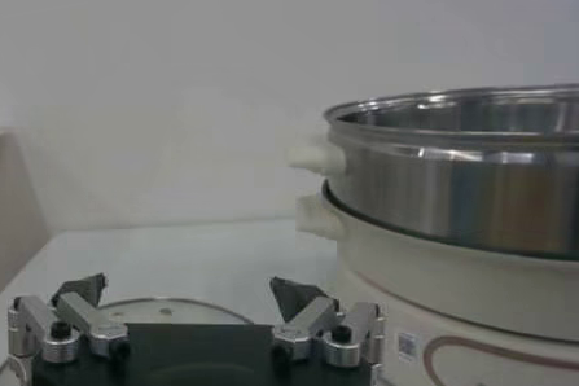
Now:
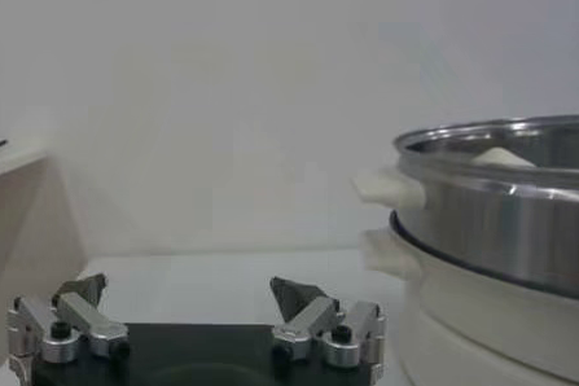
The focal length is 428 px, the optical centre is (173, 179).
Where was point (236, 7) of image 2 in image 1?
out of view
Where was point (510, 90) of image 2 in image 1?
[448, 65]
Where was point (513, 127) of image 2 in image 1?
[431, 99]
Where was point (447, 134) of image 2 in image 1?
[376, 106]
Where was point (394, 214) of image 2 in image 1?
[326, 182]
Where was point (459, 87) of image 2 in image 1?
[401, 62]
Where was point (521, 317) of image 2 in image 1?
[420, 266]
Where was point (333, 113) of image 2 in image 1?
[284, 88]
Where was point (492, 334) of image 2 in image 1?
[399, 283]
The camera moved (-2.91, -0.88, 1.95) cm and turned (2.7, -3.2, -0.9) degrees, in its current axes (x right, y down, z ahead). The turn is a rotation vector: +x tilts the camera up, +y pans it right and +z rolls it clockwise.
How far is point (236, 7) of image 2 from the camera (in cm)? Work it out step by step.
In image 1: out of view, so can't triangulate
Depth: about 65.9 cm
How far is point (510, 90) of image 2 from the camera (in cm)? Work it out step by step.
In image 1: (448, 65)
Lens distortion: too large to triangulate
Depth: about 61.9 cm
